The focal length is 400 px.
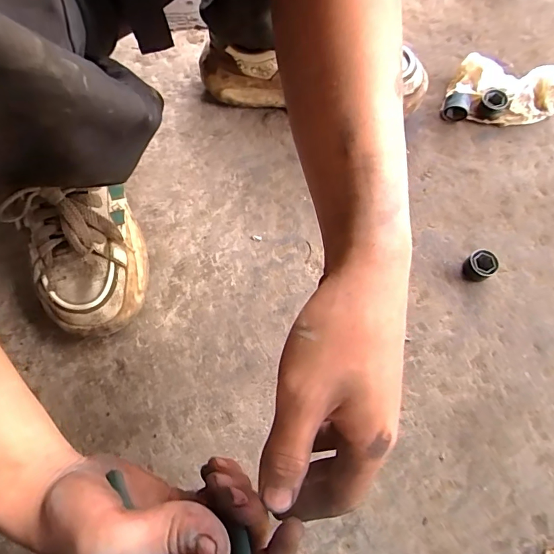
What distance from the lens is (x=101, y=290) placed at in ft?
1.207

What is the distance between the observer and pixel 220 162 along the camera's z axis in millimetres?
481

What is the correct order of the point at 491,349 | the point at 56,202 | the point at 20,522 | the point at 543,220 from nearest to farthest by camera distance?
1. the point at 20,522
2. the point at 56,202
3. the point at 491,349
4. the point at 543,220

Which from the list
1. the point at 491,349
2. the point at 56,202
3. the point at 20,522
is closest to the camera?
the point at 20,522

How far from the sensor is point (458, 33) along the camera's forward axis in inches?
21.04

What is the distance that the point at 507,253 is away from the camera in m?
0.424

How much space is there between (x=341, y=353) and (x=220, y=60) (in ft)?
1.359

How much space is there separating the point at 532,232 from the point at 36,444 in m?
0.486

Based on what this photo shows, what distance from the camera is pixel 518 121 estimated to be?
46.6 cm

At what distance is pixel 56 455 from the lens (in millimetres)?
232

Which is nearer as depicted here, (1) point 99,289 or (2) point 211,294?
(1) point 99,289

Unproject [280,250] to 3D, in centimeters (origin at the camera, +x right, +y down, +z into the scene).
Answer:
(0.3, -2.9, 43.8)

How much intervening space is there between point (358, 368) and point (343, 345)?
0.012 metres

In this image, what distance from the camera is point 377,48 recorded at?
20.4 centimetres

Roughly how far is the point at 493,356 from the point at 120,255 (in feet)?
1.249

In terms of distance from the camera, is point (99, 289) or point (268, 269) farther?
point (268, 269)

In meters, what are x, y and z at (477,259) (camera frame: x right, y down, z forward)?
(0.207, -0.018, 0.412)

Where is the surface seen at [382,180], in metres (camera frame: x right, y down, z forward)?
(0.049, -0.045, 0.185)

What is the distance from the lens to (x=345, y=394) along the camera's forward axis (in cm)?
17.7

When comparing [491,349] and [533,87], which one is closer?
[491,349]

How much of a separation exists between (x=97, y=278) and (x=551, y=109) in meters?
0.528

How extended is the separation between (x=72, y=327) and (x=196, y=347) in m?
0.117

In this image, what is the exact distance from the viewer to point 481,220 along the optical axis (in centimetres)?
44.2
